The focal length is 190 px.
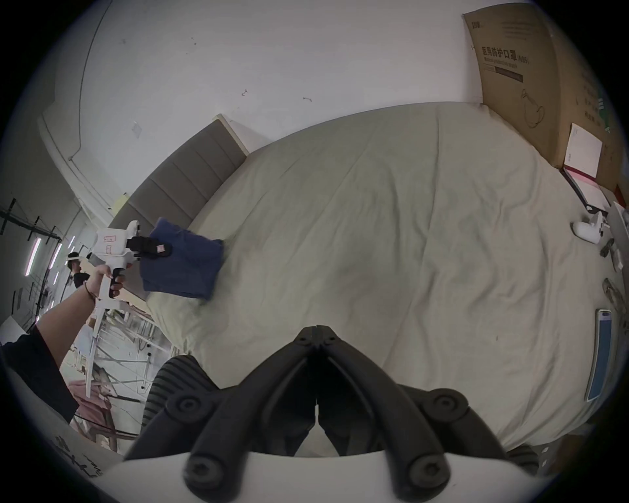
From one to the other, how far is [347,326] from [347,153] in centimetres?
49.4

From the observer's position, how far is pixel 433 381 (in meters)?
0.151

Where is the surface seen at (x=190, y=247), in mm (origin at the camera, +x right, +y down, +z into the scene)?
(-315, -11, 407)

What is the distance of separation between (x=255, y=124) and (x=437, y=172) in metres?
1.136

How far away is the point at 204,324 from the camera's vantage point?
1.181 feet

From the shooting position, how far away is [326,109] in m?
0.822

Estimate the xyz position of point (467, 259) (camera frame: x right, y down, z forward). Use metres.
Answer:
(0.221, 0.011, 0.209)

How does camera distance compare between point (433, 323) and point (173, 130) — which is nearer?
point (433, 323)

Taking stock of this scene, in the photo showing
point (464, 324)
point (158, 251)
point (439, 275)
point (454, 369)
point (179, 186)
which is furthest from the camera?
point (179, 186)

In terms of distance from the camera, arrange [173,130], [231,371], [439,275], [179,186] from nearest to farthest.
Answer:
[439,275]
[231,371]
[179,186]
[173,130]

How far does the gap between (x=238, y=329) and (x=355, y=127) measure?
2.586ft

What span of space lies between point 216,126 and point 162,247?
3.312 feet

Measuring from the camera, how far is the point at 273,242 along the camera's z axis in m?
0.410

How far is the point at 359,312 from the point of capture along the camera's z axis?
242 millimetres

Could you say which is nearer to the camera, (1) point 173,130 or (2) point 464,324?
(2) point 464,324

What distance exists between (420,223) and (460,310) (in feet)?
0.513

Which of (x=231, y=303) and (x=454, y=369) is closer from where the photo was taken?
(x=454, y=369)

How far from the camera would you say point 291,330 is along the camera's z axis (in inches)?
10.61

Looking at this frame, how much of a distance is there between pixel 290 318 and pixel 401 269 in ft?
0.608

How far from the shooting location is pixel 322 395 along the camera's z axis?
8.6 centimetres

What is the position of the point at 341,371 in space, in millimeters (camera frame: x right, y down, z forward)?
(11, 51, 68)

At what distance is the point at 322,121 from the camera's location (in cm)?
88.6

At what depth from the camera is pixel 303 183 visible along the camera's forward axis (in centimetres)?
51.2
